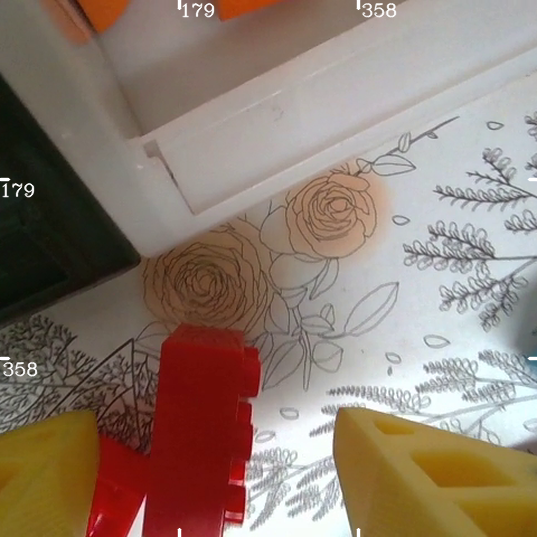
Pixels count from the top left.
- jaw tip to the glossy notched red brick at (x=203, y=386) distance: 1 cm
